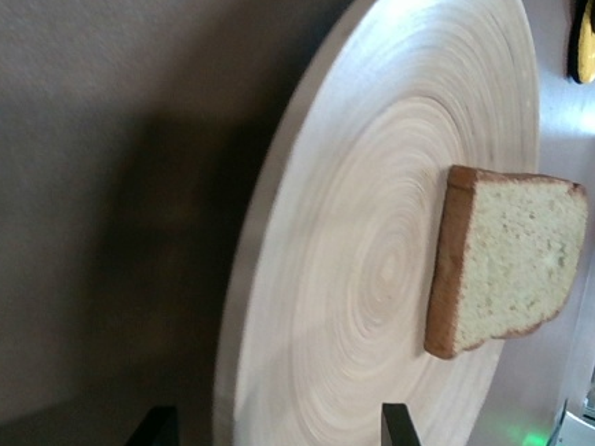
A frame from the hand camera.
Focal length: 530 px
### Should someone behind the camera, looking the same way, grab the bread @ (512, 229) with their left or right hand if they want to reach across their body?
Left.

### If you had to nudge the bread @ (512, 229) into the gripper's reach, which direction, left or right, in the camera frame would you nudge it?
Left.

